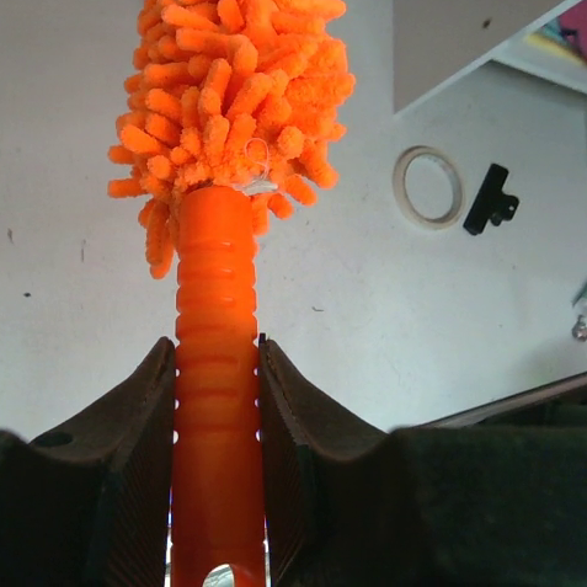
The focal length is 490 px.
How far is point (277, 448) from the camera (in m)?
0.091
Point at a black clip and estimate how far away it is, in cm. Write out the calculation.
Position in the image: (495, 206)
Opposite edges: (476, 196), (513, 213)
Apparent size = sqrt((513 - 476)**2 + (213 - 196)**2) = 41 px
True size ~ 4.7 cm
Depth = focal length * true size / apparent size = 490 * 4.7 / 41 = 56.2 cm
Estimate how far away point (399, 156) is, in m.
0.524
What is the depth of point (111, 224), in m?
0.405
